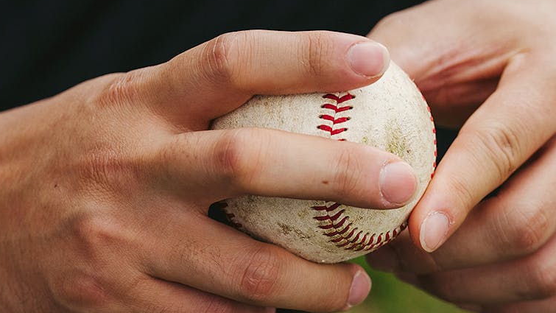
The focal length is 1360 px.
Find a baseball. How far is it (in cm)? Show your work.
Position in the image: (348, 122)
Edge pixels: (264, 240), (415, 85)
Size in the image = √((415 − 264)² + (240 − 85)²) = 216 px
Actual size ≈ 7.2 cm
Depth = focal length × actual size ÷ size in the image = 1360 × 7.2 ÷ 216 = 45.3 cm
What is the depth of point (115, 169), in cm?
44.0
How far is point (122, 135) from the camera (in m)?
0.441
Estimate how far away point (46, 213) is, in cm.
45.5
